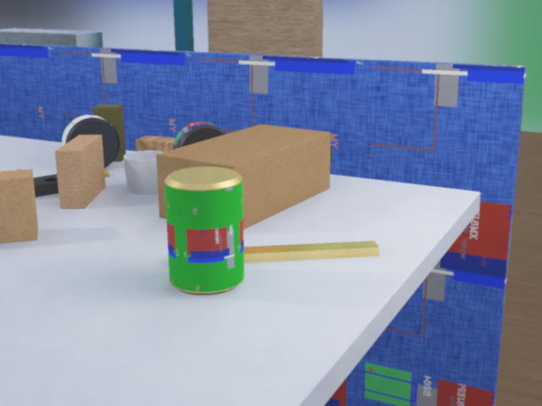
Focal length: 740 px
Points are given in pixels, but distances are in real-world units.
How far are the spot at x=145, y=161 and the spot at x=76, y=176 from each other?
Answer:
10.1cm.
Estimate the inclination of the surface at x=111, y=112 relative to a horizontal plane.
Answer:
90 degrees.
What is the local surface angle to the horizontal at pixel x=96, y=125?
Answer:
89 degrees.
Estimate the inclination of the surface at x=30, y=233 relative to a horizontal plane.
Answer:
90 degrees.
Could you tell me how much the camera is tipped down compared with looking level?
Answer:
17 degrees.
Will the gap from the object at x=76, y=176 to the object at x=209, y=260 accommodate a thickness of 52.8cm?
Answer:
No.
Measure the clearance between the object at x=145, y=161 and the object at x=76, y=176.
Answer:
3.2cm.
